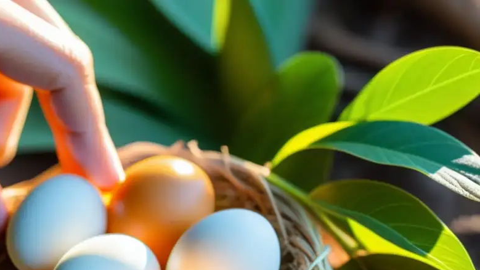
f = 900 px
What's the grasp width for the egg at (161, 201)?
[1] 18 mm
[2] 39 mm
[2]
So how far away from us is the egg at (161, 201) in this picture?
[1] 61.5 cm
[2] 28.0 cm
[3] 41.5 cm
[3]
